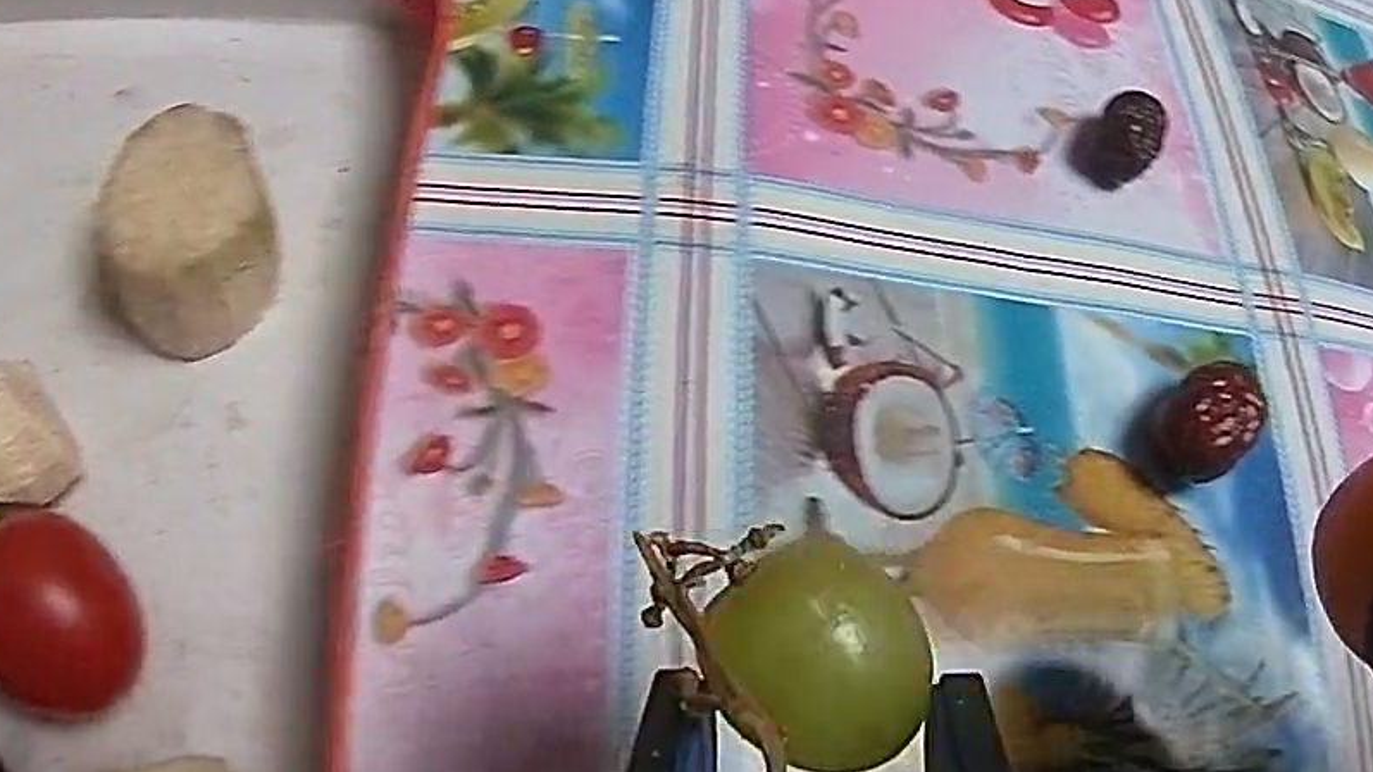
- From the camera's view, which side of the dark fruit at (1218, 409) faces away from the green grape at (815, 635), right or left, so a sideways reach there won't hit the green grape at (815, 635)?
- Right
- Pushing it toward the image centre, which direction does the dark fruit at (1218, 409) go: left or right?
- Left
- Were the photo printed and hung upside down on a wall, which of the dark fruit at (1218, 409) or the green grape at (815, 635) would be seen nearer the ceiling?
- The green grape
- If the true camera distance of the dark fruit at (1218, 409) were mistakenly recorded as the distance of the green grape at (815, 635), would the recorded value for the green grape at (815, 635) be too high or too low?
- Too high
- Which of the dark fruit at (1218, 409) or the green grape at (815, 635) could the wrist camera touch with a longer straight move?
- The dark fruit
